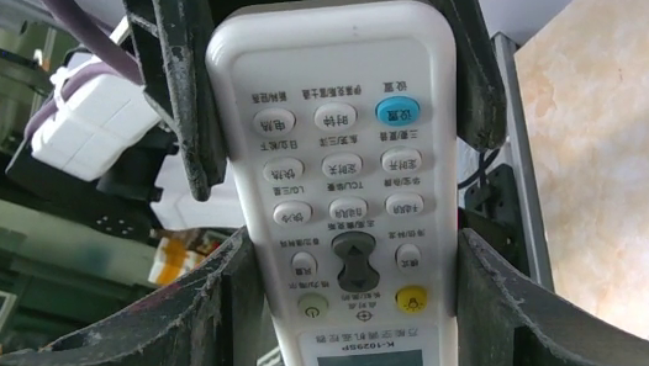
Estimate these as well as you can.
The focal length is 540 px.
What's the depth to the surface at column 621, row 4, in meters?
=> 0.486 m
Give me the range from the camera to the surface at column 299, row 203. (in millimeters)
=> 118 mm
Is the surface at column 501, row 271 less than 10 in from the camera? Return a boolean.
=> True
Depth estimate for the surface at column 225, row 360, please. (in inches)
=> 4.1 in
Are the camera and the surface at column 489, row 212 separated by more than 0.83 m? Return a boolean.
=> False
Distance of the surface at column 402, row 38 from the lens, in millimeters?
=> 97 mm
